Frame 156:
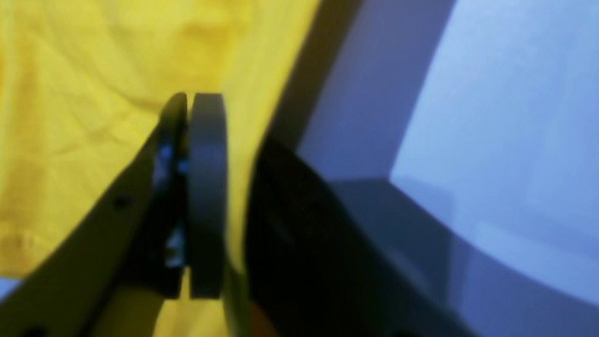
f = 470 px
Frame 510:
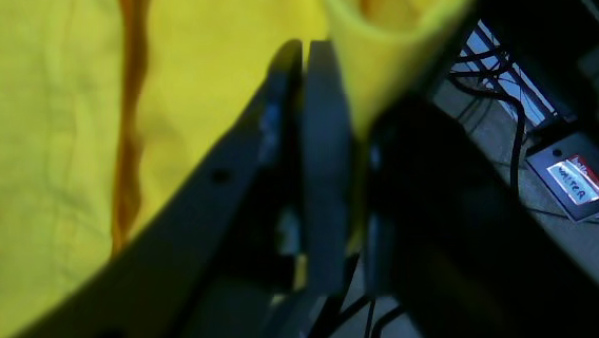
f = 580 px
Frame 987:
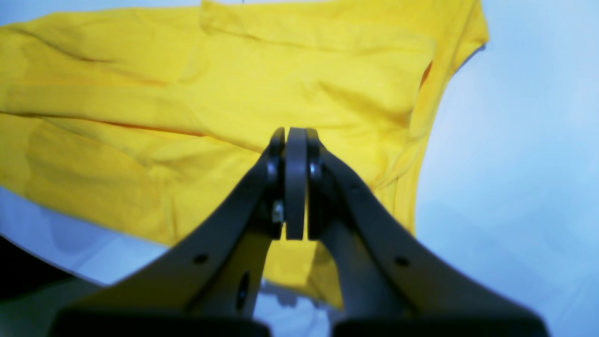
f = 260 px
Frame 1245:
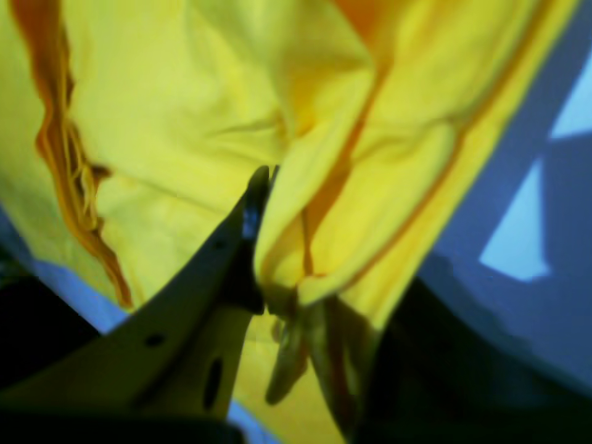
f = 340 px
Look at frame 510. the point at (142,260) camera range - 7.1 centimeters
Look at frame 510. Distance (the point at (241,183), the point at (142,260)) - 1.8 centimeters
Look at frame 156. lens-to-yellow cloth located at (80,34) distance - 15.0 centimeters
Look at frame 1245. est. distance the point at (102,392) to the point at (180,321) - 1.7 centimeters
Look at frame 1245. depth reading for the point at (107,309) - 27.9 centimeters
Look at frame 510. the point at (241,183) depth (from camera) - 8.2 centimeters
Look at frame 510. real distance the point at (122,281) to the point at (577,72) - 74.3 centimeters
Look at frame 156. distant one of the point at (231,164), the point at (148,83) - The point at (148,83)
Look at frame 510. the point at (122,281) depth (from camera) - 6.8 centimeters
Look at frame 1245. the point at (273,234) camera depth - 8.9 centimeters
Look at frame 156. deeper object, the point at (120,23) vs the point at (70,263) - The point at (120,23)
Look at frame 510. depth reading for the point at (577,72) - 69.7 centimeters
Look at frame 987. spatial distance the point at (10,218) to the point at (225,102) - 33.4 centimeters
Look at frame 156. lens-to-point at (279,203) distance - 8.6 centimeters
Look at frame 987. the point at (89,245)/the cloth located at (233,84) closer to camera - The cloth located at (233,84)
